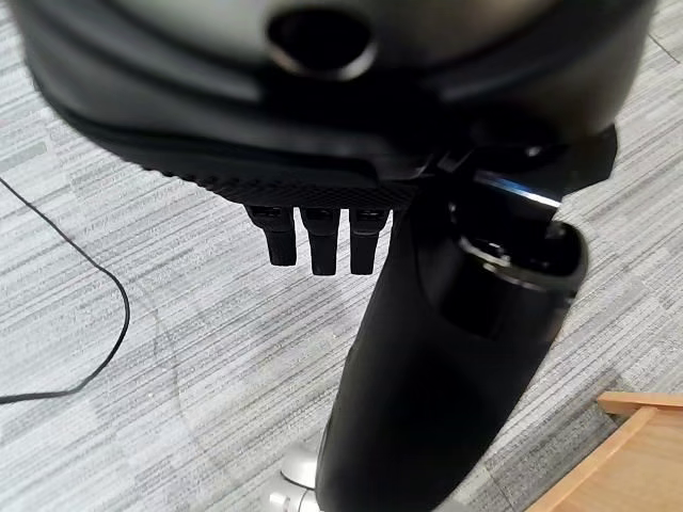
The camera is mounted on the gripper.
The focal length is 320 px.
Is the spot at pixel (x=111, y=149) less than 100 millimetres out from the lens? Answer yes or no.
yes
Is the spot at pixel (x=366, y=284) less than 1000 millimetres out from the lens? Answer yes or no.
yes
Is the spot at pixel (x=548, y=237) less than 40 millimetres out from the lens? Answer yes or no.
no
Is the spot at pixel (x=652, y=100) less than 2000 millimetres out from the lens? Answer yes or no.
yes
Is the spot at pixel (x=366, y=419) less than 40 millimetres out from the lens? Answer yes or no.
no
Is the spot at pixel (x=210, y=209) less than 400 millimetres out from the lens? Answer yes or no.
no
